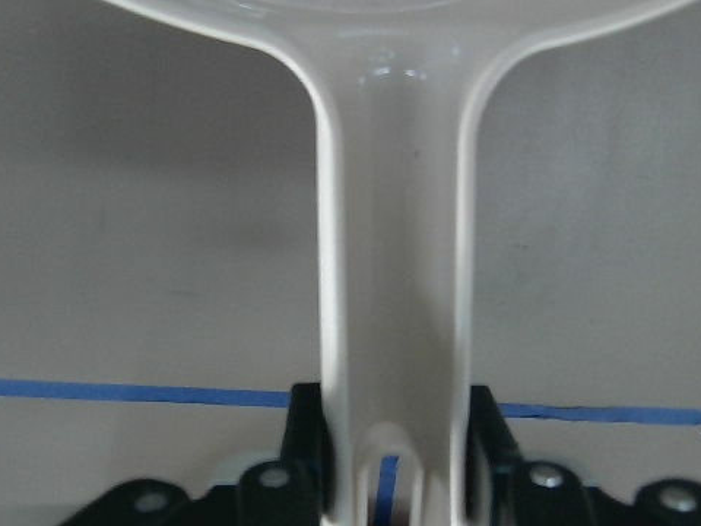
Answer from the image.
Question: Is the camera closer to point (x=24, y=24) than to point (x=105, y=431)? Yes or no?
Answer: yes

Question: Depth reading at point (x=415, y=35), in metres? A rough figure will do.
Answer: 0.14 m

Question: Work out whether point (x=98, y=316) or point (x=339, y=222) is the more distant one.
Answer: point (x=98, y=316)

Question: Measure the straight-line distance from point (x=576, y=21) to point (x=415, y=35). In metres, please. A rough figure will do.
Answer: 0.03 m

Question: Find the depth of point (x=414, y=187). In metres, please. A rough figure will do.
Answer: 0.15 m

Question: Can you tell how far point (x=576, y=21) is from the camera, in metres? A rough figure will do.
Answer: 0.14 m

